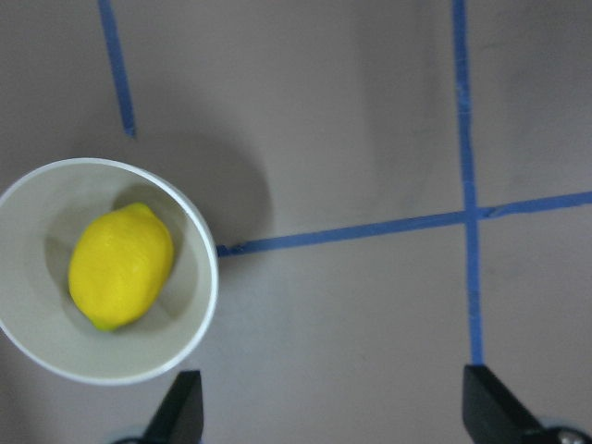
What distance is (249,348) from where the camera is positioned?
0.355m

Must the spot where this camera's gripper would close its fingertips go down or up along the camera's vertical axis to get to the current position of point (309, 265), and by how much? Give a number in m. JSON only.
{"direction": "up", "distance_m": 0.023}

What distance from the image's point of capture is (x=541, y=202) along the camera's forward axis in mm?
324

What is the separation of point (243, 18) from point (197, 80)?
53 mm

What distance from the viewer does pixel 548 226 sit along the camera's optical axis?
12.91 inches

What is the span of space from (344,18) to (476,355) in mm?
281

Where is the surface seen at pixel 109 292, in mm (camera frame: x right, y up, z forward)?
(-122, -46, 280)

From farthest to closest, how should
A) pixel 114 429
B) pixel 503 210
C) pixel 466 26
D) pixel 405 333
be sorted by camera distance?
pixel 114 429, pixel 405 333, pixel 503 210, pixel 466 26

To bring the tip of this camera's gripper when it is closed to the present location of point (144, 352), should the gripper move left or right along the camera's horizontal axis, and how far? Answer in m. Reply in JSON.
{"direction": "left", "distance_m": 0.120}

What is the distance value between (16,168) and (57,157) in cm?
3.4

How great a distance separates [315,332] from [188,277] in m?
0.112

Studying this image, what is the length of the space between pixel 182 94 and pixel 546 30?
259 mm

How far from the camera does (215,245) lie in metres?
0.336

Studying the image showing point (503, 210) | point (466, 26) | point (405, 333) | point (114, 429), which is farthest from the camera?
point (114, 429)

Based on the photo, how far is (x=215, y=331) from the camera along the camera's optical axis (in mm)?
353

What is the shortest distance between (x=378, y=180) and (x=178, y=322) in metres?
0.182

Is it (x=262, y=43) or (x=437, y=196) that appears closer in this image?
(x=262, y=43)

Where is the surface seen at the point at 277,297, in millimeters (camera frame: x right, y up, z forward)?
(-16, -60, 345)

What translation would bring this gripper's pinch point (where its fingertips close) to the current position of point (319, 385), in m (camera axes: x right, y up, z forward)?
(0.006, -0.080, 0.202)

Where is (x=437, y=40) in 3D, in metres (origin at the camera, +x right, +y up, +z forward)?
(0.097, 0.127, 0.300)

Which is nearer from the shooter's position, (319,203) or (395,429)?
(319,203)

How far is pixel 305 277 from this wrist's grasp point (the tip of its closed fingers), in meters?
0.181

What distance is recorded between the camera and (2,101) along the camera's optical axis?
0.314m

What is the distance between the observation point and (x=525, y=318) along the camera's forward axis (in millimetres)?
345

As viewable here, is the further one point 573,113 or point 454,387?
point 454,387

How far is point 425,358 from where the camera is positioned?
0.355 m

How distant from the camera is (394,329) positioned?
0.349 metres
